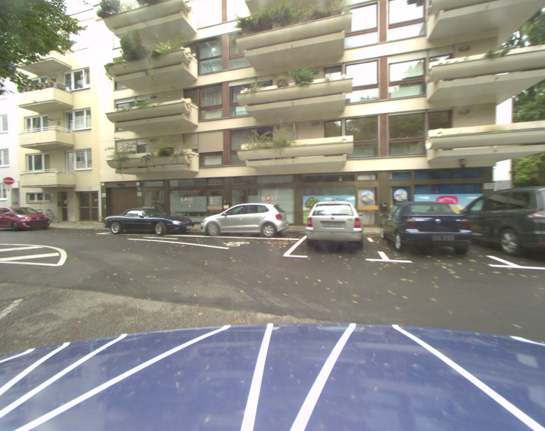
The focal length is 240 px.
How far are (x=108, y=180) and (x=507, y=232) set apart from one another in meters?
20.1

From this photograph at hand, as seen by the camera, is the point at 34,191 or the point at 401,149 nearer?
the point at 401,149

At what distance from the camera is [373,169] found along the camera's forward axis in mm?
11736

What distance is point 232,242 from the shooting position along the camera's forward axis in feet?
32.4

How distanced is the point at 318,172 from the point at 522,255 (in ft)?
26.8

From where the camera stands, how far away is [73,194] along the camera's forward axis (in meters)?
17.5

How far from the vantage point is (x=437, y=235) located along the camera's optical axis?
609 cm

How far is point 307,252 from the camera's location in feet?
23.4

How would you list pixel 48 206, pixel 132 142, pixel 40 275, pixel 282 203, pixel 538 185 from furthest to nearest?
pixel 538 185 > pixel 48 206 > pixel 132 142 > pixel 282 203 > pixel 40 275

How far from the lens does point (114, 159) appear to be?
1397 centimetres

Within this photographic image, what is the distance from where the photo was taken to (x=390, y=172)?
11.6 meters

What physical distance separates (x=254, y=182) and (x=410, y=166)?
1024 cm

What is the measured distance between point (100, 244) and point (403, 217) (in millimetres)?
10942

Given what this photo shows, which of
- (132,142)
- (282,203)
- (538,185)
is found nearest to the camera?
(282,203)

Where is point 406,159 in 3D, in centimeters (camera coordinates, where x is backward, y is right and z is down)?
(-1133, 626, -262)

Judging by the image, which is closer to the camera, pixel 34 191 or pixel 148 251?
pixel 148 251

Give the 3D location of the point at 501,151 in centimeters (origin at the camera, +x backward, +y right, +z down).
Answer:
(-916, 865, -241)

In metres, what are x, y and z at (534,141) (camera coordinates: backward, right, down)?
(-8.71, 9.43, -2.65)

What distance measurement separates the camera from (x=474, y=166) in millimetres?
10610

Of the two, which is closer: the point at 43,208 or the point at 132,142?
the point at 132,142

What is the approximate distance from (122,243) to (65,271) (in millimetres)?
3714

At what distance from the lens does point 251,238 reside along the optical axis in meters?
10.8

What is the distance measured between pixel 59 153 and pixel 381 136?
21.7 m
